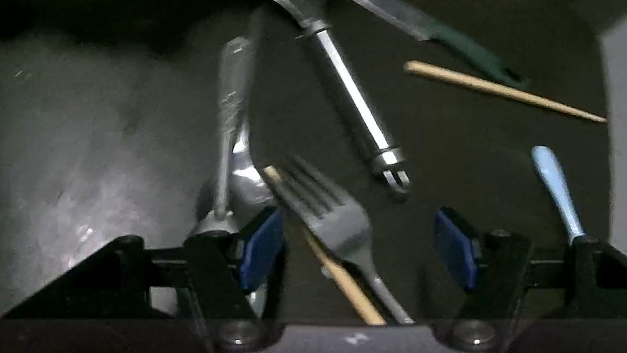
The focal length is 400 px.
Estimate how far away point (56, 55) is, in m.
0.179
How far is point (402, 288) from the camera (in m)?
0.196
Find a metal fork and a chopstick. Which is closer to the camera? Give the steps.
Metal fork: at (324, 205), depth ≈ 18.9 cm
Chopstick: at (420, 68), depth ≈ 28.8 cm
Comparison: 18.9 < 28.8
Answer: metal fork
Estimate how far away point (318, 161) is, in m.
0.217
